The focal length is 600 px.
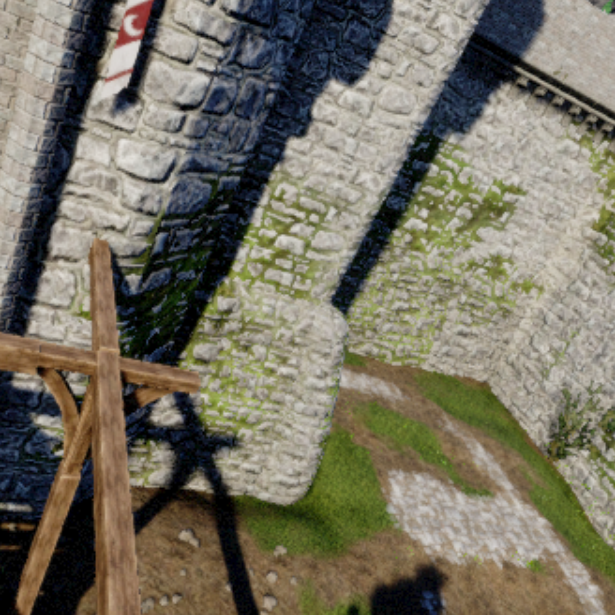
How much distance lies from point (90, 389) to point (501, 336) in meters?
26.4

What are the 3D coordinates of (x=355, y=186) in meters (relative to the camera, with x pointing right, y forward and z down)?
(1.11, 14.83, -2.89)

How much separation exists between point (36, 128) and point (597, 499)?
82.7ft

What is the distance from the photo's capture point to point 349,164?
47.5ft

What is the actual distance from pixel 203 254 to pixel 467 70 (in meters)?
15.4

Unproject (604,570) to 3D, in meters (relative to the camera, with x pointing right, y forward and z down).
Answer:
(10.25, 21.22, 9.20)

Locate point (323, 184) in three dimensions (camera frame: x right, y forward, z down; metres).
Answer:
(0.33, 14.54, -2.89)

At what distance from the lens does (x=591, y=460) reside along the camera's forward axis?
84.6ft

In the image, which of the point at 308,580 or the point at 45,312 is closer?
the point at 45,312

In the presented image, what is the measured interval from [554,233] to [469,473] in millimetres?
12413

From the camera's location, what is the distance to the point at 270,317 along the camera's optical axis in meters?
15.5

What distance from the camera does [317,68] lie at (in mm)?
13111

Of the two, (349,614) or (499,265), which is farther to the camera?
(499,265)

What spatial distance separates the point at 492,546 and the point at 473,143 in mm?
15258

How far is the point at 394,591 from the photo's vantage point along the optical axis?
53.2 feet

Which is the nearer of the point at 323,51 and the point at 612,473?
the point at 323,51

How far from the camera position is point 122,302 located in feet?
35.5

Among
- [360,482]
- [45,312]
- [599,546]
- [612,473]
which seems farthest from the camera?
[612,473]

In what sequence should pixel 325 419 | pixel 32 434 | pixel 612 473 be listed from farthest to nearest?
pixel 612 473
pixel 325 419
pixel 32 434

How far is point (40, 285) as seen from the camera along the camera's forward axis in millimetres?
10029

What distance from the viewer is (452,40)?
542 inches

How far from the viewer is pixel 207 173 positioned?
10.9 metres

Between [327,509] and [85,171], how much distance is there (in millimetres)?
12739
